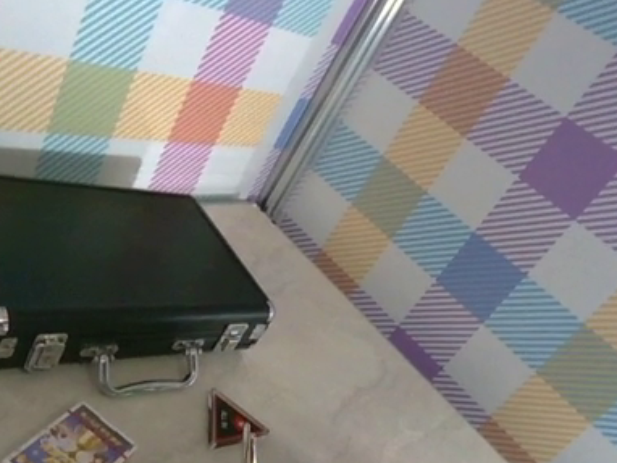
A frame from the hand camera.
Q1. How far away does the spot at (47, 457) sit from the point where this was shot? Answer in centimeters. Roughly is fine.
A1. 43 centimeters

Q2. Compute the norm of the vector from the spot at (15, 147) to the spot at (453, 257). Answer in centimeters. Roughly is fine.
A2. 58 centimeters

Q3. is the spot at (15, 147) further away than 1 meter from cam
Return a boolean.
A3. false

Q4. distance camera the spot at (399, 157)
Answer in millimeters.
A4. 938 millimeters

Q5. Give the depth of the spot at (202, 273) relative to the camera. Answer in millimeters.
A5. 637 millimeters

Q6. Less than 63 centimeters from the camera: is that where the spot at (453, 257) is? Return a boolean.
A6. false

